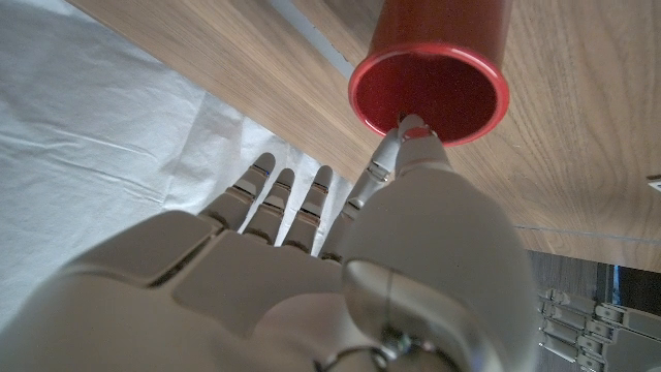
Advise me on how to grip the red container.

Pinch its rim gently between the thumb and a finger, and keep a steady hold so it doesn't slip.

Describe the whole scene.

A grey robotic hand reaches toward a red, round-rimmed container by a wood-grain surface. White fabric lies to the left, and part of another robotic hand shows at the lower right.

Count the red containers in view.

There is one red container.

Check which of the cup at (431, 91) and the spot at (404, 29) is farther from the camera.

It would be the cup at (431, 91).

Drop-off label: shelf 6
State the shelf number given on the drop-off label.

Shelf 6

